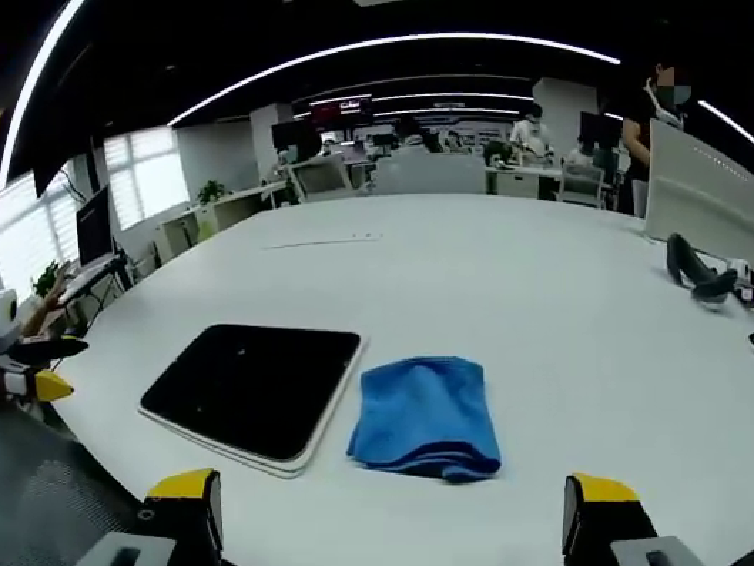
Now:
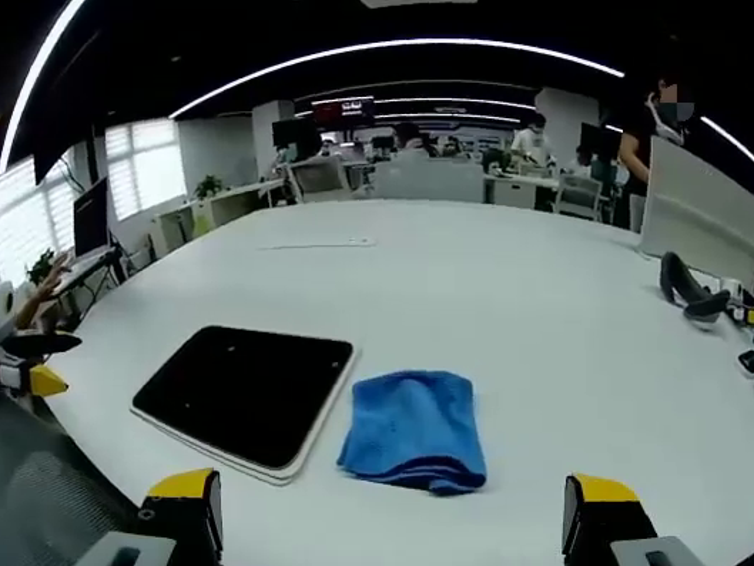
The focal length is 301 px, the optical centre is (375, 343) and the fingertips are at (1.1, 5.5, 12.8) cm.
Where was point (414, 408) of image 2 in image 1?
[423, 395]
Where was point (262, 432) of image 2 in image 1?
[270, 427]
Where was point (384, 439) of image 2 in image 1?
[393, 428]
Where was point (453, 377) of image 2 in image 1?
[463, 362]
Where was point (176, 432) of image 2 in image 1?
[183, 430]
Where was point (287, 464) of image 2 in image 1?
[295, 456]
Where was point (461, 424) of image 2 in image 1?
[472, 408]
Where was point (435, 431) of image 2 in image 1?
[446, 417]
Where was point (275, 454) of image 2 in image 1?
[283, 446]
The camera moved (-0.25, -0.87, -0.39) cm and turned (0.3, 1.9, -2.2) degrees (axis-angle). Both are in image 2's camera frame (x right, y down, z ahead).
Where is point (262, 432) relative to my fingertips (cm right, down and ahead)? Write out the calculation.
Same point in image 1: (270, 427)
Lens distortion: small
With the camera's turn undone = (270, 427) rotated by (-0.3, -1.9, 2.2) degrees = (255, 425)
Shift in x = 255 − 262 = -7 px, too small to triangulate
Depth by eye ≈ 22.4 cm
Right of the camera ≈ -9.1 cm
Down from the camera ≈ 7.2 cm
From the fingertips = (right, down, depth) − fingertips = (-9.1, 7.2, 22.4) − (1.1, 5.5, 12.8) = (-10.2, 1.7, 9.6) cm
Between the fingers? no
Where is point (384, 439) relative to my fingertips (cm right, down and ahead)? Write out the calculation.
Same point in image 1: (393, 428)
Lens distortion: small
With the camera's turn undone = (393, 428) rotated by (-0.3, -1.9, 2.2) degrees = (380, 430)
Shift in y = 430 − 439 = -9 px, too small to triangulate
Depth by eye ≈ 21.0 cm
Right of the camera ≈ 0.6 cm
Down from the camera ≈ 7.0 cm
From the fingertips = (right, down, depth) − fingertips = (0.6, 7.0, 21.0) − (1.1, 5.5, 12.8) = (-0.5, 1.5, 8.2) cm
Between the fingers? no
